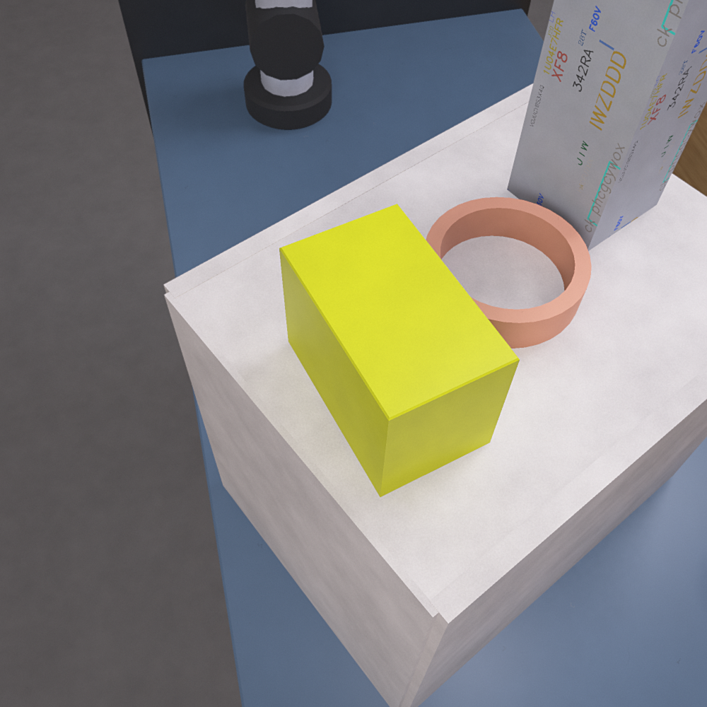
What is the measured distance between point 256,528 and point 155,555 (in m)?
0.822

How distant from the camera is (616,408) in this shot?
39.5cm

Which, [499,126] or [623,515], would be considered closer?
[499,126]

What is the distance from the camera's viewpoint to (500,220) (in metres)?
0.452

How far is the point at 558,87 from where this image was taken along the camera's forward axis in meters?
0.406

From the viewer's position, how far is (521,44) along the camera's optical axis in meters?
1.027

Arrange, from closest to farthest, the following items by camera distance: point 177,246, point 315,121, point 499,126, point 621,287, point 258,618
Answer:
point 621,287
point 499,126
point 258,618
point 177,246
point 315,121

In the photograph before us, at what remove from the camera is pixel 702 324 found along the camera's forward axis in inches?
16.82

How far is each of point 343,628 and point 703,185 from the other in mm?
1049

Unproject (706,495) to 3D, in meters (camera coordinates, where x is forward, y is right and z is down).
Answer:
(0.654, 0.310, 0.125)

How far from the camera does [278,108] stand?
891 millimetres

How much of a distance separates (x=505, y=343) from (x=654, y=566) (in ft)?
1.288

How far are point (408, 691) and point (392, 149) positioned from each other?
24.64 inches

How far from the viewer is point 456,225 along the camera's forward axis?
440 millimetres

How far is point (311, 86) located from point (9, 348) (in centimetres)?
103.6

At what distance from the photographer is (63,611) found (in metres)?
1.305

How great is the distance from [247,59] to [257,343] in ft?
2.316

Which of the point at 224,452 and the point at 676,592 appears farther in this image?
the point at 676,592

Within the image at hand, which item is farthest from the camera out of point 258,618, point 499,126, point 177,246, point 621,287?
point 177,246

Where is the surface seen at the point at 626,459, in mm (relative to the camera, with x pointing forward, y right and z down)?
(378, 138, 53)

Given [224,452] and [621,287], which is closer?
[621,287]

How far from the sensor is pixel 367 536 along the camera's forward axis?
0.353 m

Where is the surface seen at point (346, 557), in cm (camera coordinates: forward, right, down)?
(41.0, -0.4, 11.2)
